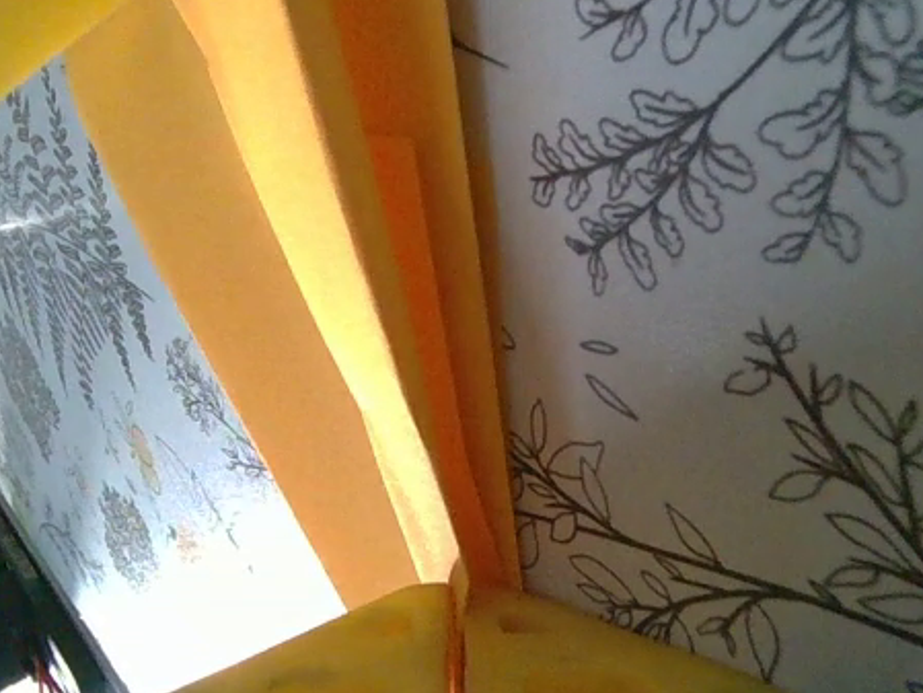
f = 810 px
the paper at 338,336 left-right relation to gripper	left
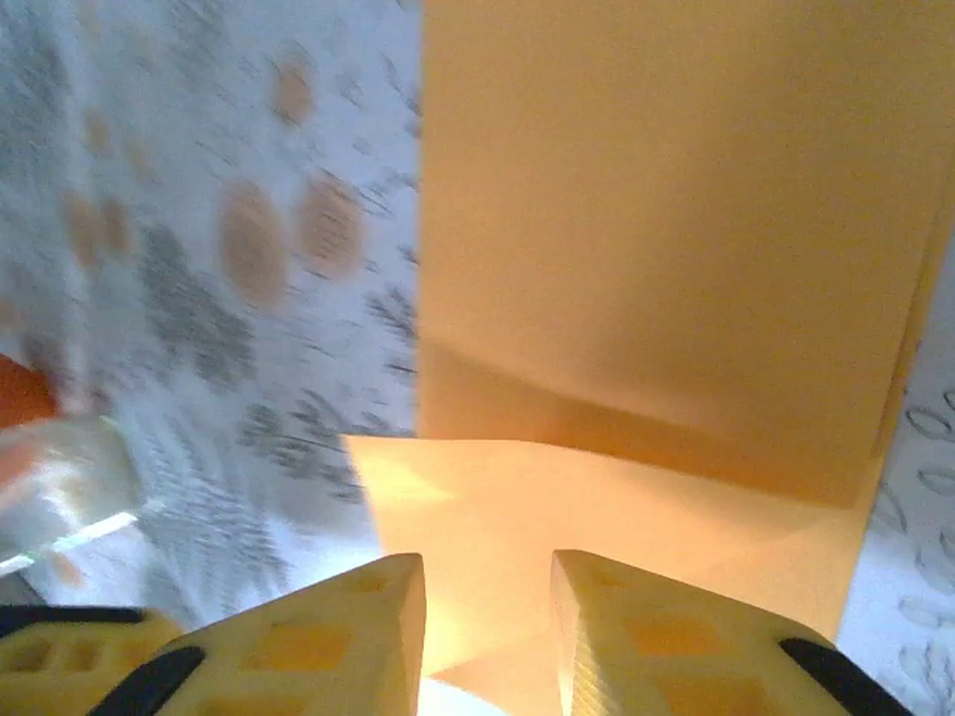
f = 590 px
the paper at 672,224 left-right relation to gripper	right
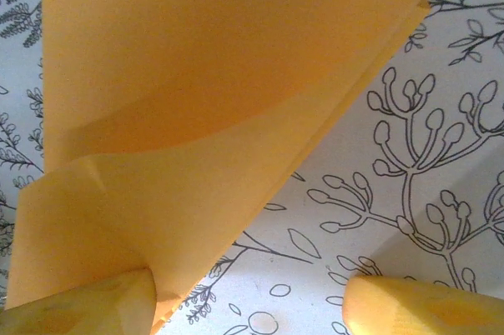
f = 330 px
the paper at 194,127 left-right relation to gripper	left
